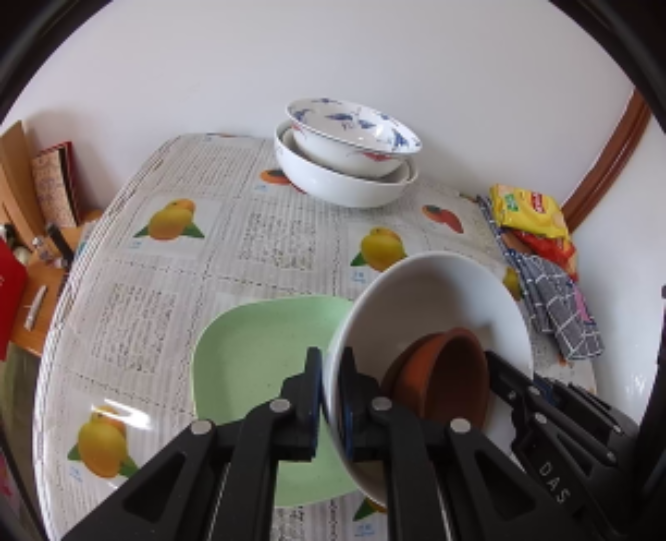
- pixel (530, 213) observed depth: 0.367 m
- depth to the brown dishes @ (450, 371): 0.121 m
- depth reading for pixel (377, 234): 0.296 m
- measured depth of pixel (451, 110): 0.338 m
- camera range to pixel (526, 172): 0.422 m
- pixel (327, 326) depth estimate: 0.208 m
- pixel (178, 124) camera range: 0.330 m
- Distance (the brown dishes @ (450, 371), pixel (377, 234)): 0.207 m
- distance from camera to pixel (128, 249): 0.211 m
